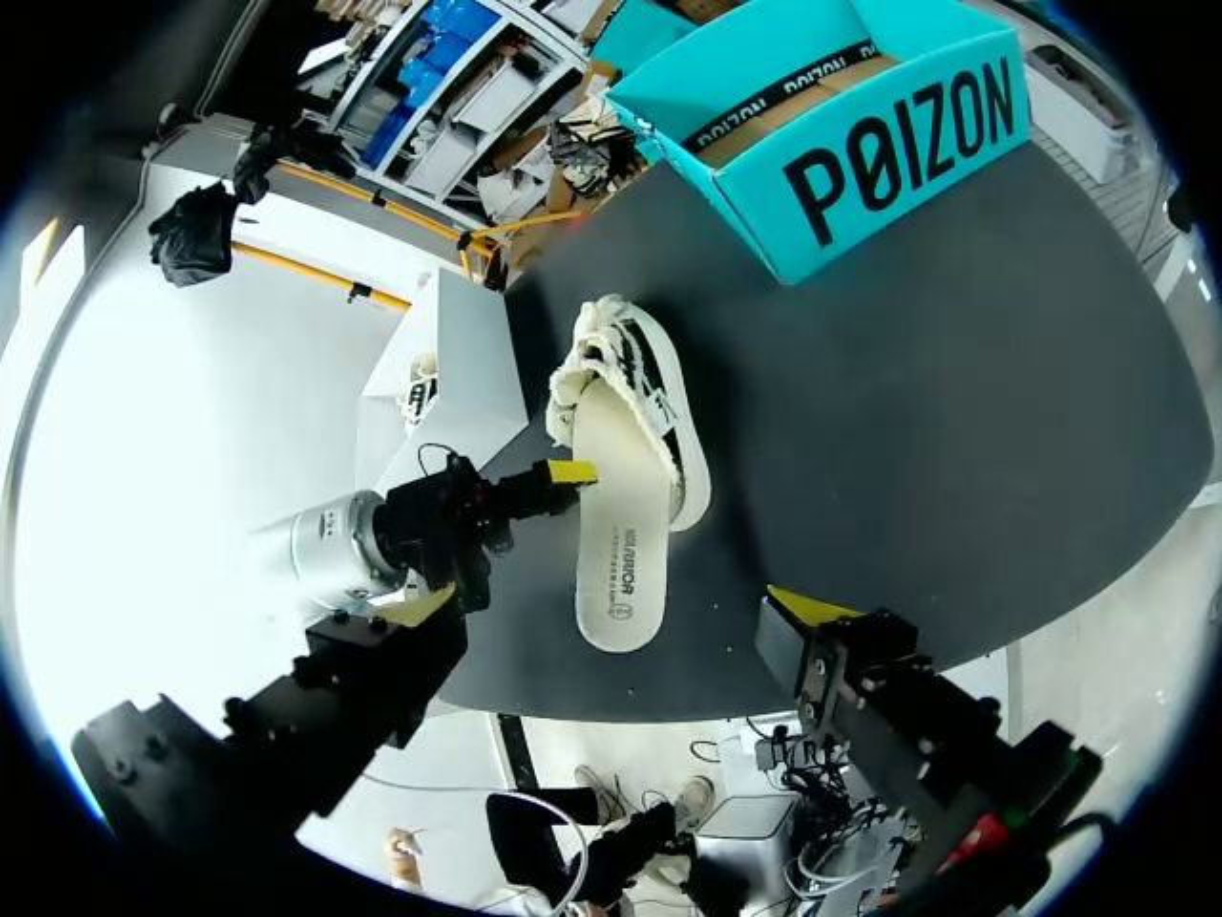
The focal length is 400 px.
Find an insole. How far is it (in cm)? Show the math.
Location: (625, 507)
Edge pixels: (582, 517), (670, 515)
Size in pixels = sqrt((670 - 582)**2 + (517 - 515)**2) = 88 px
True size ~ 6.9 cm
Distance = focal length * true size / size in pixels = 400 * 6.9 / 88 = 31.4 cm
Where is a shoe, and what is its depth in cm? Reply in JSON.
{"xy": [697, 788], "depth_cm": 98.0}
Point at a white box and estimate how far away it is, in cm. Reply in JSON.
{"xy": [455, 319], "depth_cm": 53.1}
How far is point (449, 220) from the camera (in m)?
2.02
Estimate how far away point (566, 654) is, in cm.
42.9
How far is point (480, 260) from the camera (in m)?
2.08
